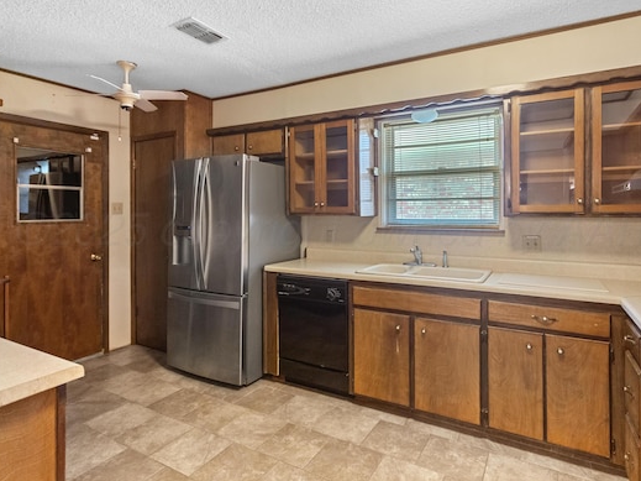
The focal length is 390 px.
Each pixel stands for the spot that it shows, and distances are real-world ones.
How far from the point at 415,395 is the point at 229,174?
2077 millimetres

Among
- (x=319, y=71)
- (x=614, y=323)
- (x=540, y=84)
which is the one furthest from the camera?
(x=319, y=71)

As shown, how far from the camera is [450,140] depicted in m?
3.01

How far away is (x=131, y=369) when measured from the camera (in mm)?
3523

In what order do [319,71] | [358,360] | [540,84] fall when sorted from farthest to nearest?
1. [319,71]
2. [358,360]
3. [540,84]

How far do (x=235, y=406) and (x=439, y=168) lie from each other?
233 cm

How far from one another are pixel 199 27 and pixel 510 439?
124 inches

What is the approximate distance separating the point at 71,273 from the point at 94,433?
5.56ft

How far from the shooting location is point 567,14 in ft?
7.49

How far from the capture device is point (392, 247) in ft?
10.5

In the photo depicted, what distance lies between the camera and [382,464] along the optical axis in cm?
215

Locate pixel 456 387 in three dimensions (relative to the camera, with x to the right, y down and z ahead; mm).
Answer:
(839, 905, 2425)

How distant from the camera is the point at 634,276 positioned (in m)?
2.36

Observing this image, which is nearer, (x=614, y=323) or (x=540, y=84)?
(x=614, y=323)

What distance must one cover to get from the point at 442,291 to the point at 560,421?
91 cm

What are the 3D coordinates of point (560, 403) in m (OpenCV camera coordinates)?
(1.30, 0.89, 2.12)

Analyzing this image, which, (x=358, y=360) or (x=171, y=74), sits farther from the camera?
(x=171, y=74)

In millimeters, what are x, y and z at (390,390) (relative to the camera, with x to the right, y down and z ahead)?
(476, 1003, 2659)

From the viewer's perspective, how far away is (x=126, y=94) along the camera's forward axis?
2.76 metres

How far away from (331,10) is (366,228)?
5.43 ft

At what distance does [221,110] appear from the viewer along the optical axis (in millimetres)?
4028

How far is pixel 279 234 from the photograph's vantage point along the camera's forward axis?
3399 mm
